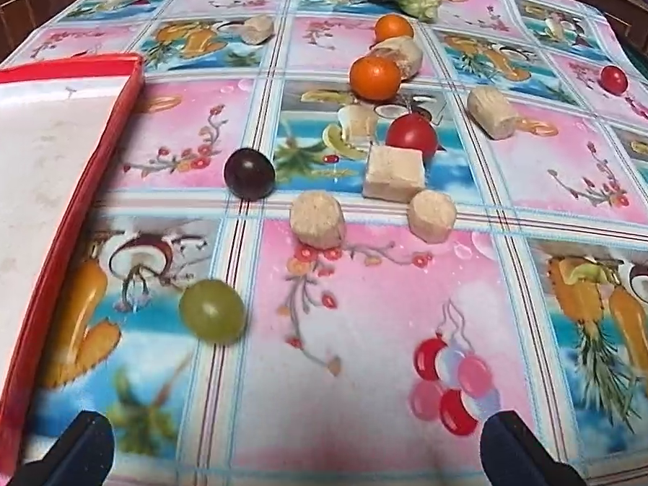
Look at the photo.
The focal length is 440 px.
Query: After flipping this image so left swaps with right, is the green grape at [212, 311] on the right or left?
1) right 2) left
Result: 1)
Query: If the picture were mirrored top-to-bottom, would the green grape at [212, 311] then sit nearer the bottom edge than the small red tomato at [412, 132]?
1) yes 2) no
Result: 2)
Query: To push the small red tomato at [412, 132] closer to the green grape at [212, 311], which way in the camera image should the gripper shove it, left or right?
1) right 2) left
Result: 2)
